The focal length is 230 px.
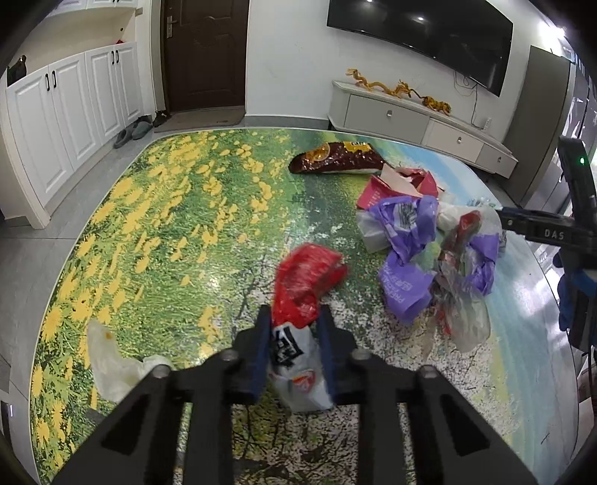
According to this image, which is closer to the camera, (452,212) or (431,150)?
(452,212)

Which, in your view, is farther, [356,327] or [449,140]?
[449,140]

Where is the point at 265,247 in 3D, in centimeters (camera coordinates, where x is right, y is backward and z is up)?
(-2.2, -16.7, 0.3)

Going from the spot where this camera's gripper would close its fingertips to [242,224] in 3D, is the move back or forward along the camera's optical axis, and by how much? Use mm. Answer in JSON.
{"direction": "forward", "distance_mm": 49}

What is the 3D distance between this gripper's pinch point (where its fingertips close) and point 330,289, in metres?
0.028

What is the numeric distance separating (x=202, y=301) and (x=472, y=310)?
0.559ft

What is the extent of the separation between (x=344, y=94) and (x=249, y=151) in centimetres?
120.6

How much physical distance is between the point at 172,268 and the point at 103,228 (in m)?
0.109

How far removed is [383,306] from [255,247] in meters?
0.100

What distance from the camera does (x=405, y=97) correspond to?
120.6 cm

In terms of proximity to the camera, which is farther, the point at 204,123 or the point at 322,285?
the point at 204,123

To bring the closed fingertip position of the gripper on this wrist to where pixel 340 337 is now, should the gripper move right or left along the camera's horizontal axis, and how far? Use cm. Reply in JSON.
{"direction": "right", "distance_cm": 2.0}

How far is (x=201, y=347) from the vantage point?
116mm

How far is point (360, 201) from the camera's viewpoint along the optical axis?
7.91 inches

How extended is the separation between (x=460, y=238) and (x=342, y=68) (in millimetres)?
1608

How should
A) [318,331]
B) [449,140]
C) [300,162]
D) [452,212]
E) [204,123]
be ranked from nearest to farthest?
[318,331] → [452,212] → [300,162] → [449,140] → [204,123]

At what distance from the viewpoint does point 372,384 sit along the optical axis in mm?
63

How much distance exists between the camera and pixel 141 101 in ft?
4.788

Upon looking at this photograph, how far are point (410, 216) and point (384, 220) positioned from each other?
0.019 meters

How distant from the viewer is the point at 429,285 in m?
0.118

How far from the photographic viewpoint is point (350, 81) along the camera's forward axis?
1.192 m

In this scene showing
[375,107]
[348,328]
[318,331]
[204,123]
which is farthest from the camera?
[204,123]

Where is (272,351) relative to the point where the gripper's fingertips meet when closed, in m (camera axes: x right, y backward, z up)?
(-0.010, 0.029, -0.013)

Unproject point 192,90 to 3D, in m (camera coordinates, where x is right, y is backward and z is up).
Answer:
(-1.004, -1.667, 1.577)

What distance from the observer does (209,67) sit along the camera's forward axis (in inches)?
59.29

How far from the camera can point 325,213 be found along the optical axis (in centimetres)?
19.7

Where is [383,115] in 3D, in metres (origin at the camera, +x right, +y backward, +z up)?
(0.554, -1.178, 0.860)
